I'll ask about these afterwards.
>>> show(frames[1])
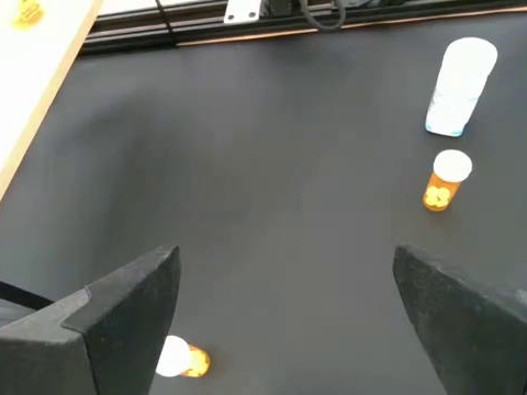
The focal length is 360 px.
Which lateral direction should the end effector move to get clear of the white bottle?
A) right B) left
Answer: B
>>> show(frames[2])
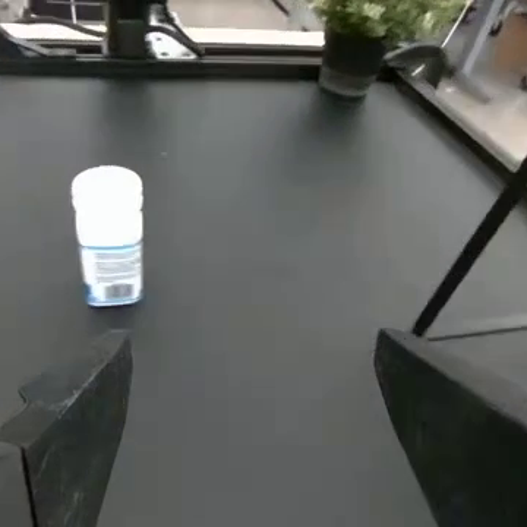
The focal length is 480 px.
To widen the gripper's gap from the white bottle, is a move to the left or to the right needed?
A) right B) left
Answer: A
